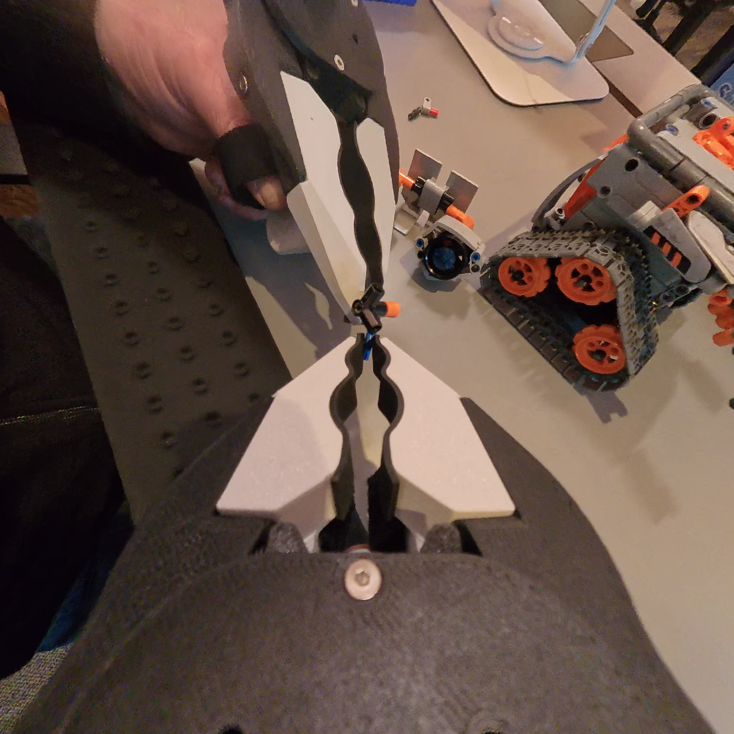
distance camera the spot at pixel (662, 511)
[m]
Roughly 0.210 m from the viewpoint.
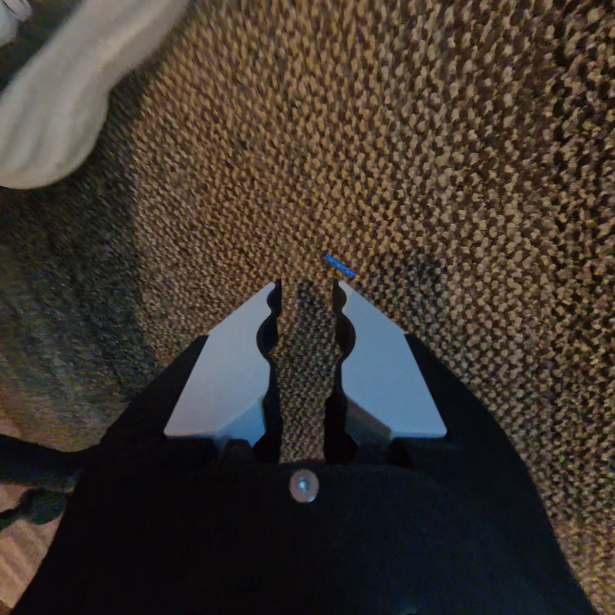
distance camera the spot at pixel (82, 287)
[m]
Roughly 0.281 m from the viewpoint.
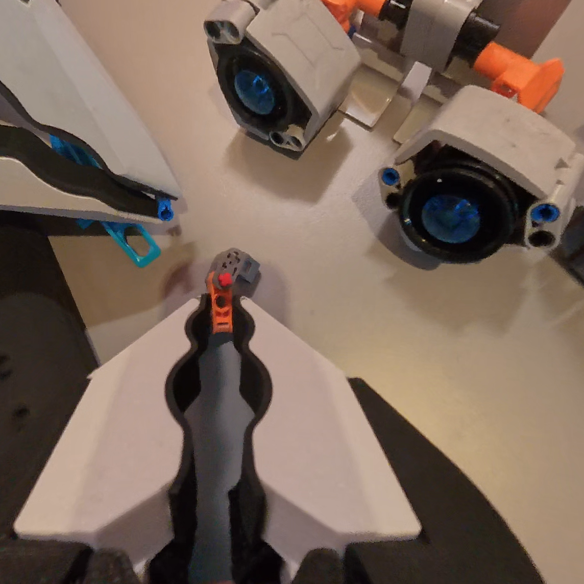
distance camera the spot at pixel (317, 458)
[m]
Roughly 0.074 m from the viewpoint.
